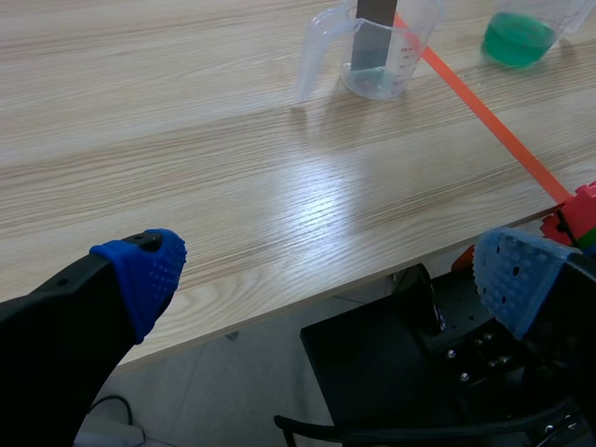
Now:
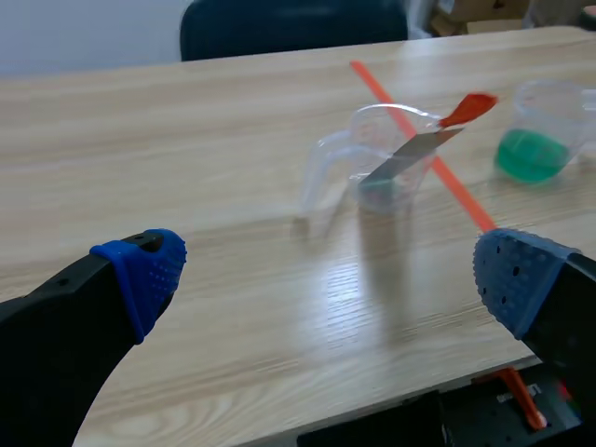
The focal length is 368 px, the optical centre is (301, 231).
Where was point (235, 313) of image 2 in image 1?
[244, 199]
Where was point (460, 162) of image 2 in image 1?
[448, 50]
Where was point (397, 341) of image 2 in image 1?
[405, 213]
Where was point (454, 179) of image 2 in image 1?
[444, 66]
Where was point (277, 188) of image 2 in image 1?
[267, 81]
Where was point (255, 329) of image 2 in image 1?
[268, 212]
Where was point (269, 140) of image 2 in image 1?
[251, 33]
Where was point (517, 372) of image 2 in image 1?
hidden
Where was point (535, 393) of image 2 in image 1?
hidden
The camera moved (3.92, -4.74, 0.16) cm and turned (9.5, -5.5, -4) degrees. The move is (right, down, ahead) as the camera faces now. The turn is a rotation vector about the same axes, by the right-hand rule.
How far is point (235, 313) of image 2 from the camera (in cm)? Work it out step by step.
Same point in image 1: (244, 199)
Lens distortion: small
With the camera's turn undone = (244, 199) rotated by (-9.5, 5.5, 4) degrees = (280, 258)
Disparity in y = 258 - 313 = -55 px
Pixels from centre = 258 - 231 = 27 px
Depth = (focal length × move down - pixels from centre × move ahead) / disparity = (368 × (-4.74) - 27 × 0.16) / (-55) = (-1744.32 - 4.32) / (-55) = -1748.64 / (-55) = 31.8 cm
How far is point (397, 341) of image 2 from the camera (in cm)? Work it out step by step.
Same point in image 1: (405, 213)
Lens distortion: small
With the camera's turn undone = (405, 213) rotated by (-9.5, 5.5, 4) degrees = (444, 284)
Disparity in y = 284 - 341 = -57 px
Pixels from centre = 284 - 231 = 53 px
Depth = (focal length × move down - pixels from centre × move ahead) / disparity = (368 × (-4.74) - 53 × 0.16) / (-57) = (-1744.32 - 8.48) / (-57) = -1752.8 / (-57) = 30.8 cm
